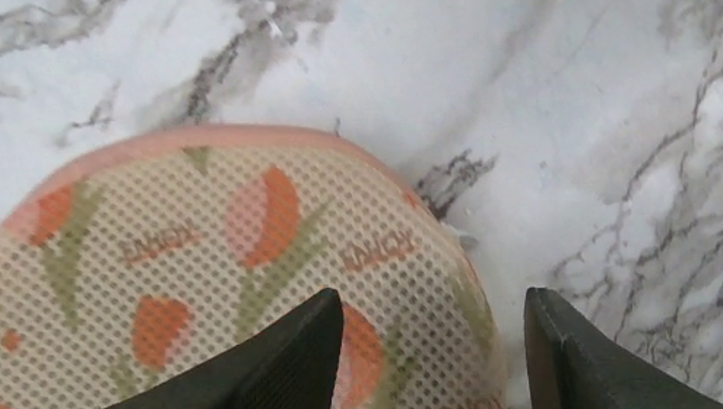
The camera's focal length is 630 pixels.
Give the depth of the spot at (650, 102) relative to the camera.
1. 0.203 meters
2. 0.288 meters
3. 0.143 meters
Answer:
1.
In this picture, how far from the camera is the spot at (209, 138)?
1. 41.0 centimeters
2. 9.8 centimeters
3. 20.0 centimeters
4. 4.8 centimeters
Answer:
3.
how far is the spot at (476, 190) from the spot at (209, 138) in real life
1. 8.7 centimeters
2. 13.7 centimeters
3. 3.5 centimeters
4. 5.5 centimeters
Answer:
1.
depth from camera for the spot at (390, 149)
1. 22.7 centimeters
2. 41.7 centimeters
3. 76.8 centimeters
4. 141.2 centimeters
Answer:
1.
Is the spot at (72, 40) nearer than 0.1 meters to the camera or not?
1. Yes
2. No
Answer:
2.
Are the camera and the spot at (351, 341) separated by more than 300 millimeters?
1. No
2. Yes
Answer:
1.
